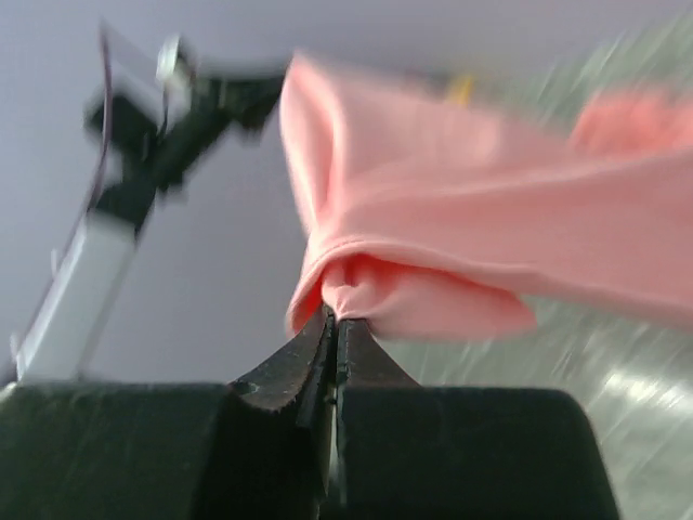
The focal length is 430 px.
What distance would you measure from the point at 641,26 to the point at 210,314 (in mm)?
809

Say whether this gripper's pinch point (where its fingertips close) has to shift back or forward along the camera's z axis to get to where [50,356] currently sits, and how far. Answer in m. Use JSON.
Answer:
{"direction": "forward", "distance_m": 0.288}

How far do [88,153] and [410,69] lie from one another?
0.57 m

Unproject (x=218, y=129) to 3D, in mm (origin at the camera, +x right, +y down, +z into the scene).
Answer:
(-165, -155, 512)

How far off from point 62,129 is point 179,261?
0.930 ft

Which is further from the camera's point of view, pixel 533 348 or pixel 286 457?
pixel 533 348

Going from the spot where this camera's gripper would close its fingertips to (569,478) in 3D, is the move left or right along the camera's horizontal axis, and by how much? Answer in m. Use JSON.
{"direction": "right", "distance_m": 0.020}

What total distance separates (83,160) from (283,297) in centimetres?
43.2

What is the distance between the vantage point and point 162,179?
0.49 meters

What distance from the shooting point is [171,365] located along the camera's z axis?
790mm

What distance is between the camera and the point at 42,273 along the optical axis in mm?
669

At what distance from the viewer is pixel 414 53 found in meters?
0.72

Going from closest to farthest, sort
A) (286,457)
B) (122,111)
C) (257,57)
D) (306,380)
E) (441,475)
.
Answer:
(441,475) < (286,457) < (306,380) < (122,111) < (257,57)

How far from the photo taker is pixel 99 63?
70.8 cm

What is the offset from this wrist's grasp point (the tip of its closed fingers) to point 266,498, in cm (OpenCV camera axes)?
(-0.5, 1.0, -9.9)

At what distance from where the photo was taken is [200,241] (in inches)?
32.22

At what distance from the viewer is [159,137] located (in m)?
0.50

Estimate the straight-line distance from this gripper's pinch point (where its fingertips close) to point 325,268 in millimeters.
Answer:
23

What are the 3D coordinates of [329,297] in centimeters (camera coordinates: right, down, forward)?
(-0.9, 1.4, 14.8)

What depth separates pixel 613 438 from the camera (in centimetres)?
37.8

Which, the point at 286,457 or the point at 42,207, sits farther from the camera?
the point at 42,207

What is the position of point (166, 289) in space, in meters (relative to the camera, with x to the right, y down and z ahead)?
(-0.351, 0.059, 0.788)

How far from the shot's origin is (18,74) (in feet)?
2.16

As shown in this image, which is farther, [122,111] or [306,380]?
[122,111]

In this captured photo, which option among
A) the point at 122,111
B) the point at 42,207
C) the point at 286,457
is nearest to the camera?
the point at 286,457

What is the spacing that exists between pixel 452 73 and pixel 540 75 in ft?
0.48
